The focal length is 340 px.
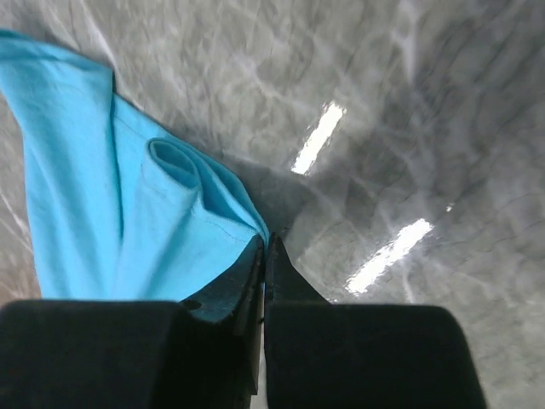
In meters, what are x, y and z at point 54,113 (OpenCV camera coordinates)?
(-0.132, -0.052, 0.194)

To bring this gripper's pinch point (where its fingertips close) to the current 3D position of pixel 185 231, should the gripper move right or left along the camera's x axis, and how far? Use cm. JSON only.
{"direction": "left", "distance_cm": 4.7}

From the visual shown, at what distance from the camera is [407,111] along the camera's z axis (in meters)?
0.12

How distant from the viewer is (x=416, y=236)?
0.457ft

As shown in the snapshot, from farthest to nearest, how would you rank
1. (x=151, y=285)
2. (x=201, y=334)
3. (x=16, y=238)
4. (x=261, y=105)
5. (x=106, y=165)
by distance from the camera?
(x=16, y=238), (x=151, y=285), (x=106, y=165), (x=261, y=105), (x=201, y=334)

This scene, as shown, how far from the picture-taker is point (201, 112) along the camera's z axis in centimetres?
15.8

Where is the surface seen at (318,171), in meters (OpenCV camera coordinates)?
(0.017, -0.013, 0.146)

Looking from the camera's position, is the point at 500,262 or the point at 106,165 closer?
the point at 500,262

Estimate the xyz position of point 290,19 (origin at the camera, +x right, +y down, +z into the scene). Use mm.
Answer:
(4, -67, 122)

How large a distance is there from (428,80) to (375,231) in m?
0.06

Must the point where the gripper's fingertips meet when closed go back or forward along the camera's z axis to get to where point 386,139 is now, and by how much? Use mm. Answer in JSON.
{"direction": "back", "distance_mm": 23}

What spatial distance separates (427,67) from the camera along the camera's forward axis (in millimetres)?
110

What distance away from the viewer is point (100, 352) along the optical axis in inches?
1.22

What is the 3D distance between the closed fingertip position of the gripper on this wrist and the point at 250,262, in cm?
3.9

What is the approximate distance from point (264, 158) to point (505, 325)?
0.13 m

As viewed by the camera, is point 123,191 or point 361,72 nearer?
point 361,72

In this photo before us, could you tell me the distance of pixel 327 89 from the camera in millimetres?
128

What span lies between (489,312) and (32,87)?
0.26 m

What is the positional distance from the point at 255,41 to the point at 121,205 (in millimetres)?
134

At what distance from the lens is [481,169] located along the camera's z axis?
11.7cm

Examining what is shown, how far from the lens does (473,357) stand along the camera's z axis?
0.505ft

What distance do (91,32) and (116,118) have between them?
0.04 m

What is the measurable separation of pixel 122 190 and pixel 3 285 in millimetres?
324

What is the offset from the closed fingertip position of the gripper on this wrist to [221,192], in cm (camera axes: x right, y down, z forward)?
(-2.3, -2.4, 1.4)

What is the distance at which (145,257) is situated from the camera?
0.20 m

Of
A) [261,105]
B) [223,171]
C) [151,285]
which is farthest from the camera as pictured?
[151,285]
